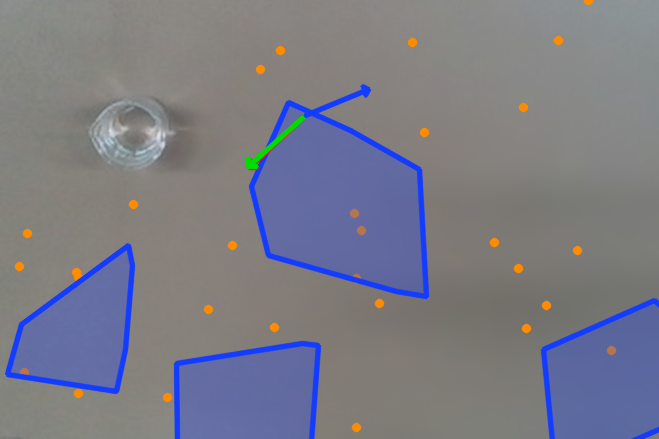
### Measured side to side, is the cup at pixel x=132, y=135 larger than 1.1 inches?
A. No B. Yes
B. Yes

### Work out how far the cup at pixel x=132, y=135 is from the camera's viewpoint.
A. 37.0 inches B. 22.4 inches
B. 22.4 inches

